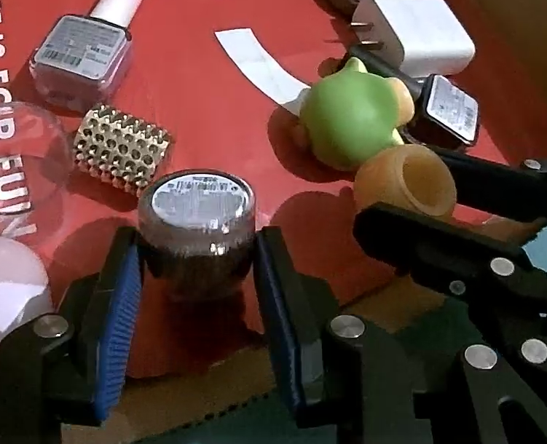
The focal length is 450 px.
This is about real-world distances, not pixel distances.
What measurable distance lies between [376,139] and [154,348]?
108 mm

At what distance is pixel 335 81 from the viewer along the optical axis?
167 mm

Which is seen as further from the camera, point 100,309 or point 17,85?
point 17,85

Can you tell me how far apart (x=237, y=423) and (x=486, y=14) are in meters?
0.255

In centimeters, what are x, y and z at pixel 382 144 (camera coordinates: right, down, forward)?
(4.3, -2.8, 16.8)

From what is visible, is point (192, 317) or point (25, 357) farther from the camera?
point (192, 317)

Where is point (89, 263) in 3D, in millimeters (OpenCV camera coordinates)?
(-61, 16, 143)

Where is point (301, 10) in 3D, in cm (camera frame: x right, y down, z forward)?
(1.8, -11.2, 22.3)

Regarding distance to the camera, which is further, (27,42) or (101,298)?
(27,42)

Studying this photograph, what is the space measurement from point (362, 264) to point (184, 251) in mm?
88

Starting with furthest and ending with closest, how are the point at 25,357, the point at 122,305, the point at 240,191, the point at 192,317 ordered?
the point at 192,317 → the point at 240,191 → the point at 122,305 → the point at 25,357

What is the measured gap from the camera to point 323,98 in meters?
0.167

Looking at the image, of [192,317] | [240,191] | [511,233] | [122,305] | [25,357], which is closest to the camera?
[25,357]

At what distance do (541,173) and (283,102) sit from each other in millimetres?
113

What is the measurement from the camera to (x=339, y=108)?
0.165 m

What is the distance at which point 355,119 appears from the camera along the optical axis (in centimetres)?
16.4

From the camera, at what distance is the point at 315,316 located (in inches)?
3.59

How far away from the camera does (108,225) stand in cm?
15.0

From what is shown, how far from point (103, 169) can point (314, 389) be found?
0.101 metres

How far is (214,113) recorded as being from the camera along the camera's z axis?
7.06 inches

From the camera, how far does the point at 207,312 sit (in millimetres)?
146

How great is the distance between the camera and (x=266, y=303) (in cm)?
10.5

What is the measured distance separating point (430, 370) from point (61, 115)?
15.4cm
